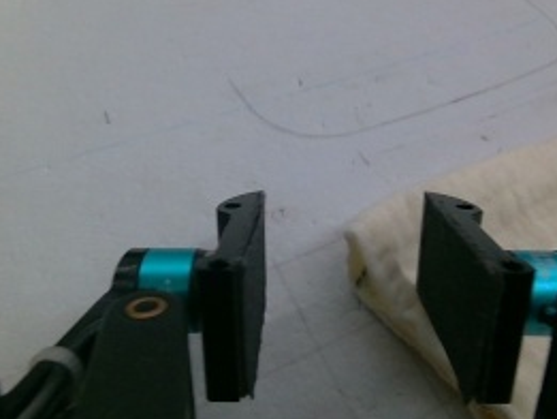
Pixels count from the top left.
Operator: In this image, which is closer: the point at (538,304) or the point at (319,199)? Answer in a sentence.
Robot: The point at (538,304) is in front.
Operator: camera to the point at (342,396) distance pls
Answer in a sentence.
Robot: It's 10.5 centimetres away.
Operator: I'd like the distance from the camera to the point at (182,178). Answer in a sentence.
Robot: It's roughly 13.8 centimetres from the lens.
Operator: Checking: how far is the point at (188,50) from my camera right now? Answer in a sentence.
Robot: I'd estimate 17.2 centimetres.
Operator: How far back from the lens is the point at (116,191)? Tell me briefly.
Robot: 13.4 centimetres, roughly.
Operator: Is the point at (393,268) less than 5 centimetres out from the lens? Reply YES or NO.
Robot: NO.
